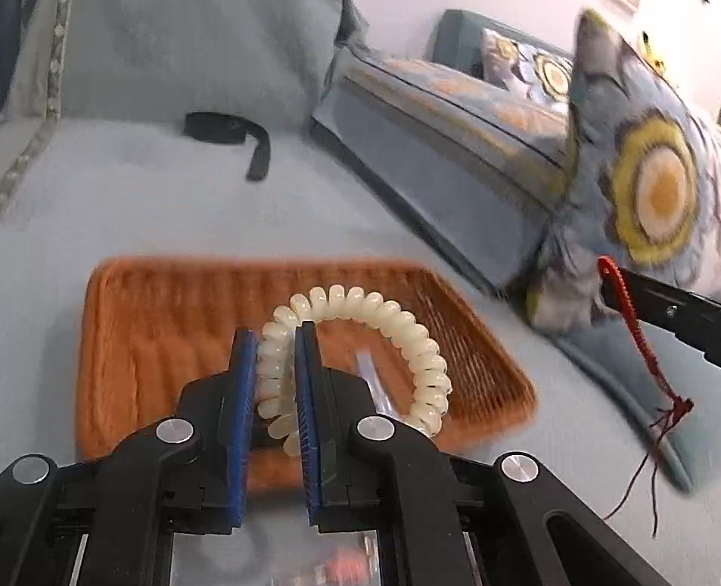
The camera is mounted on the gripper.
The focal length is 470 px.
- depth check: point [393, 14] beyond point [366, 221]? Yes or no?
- Yes
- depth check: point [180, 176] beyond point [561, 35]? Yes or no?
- No
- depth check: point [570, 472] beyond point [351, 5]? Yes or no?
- No
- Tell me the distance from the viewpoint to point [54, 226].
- Approx. 44.1cm
